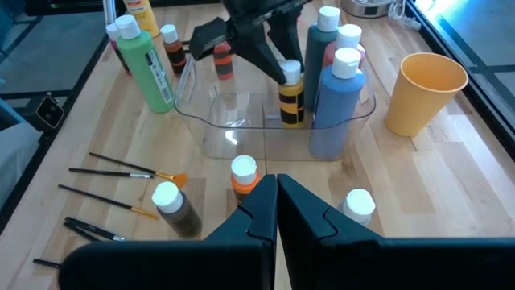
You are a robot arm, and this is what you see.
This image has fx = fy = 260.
Question: Wiping the photo from its left edge toward its right edge, which gets reached sooner, the white cap at (166, 196) or the small yellow-banded bottle at (290, 89)?
A. the white cap
B. the small yellow-banded bottle
Answer: A.

Question: If the white cap at (166, 196) stays put and the small yellow-banded bottle at (290, 89) is nudged sideways toward it, is the small yellow-banded bottle at (290, 89) nudged left or right?
A. right
B. left
Answer: B.

Question: Starting a slow downward pan at the top of the picture, which would a viewer see before the other: the white cap at (166, 196) or the yellow bottle at (142, 14)?
A. the white cap
B. the yellow bottle
Answer: B.

Question: If a point cloud filter discards everything beyond a cutoff distance, which of the white cap at (166, 196) or the yellow bottle at (142, 14) could survive while the other is cut?
A. the white cap
B. the yellow bottle
Answer: A.

Question: Does dragging the yellow bottle at (142, 14) rightward take it away from the middle of the image?
A. no
B. yes
Answer: A.

Question: If you set aside whichever of the yellow bottle at (142, 14) and the white cap at (166, 196) is farther from the camera, is the white cap at (166, 196) what remains?
A. yes
B. no
Answer: A.

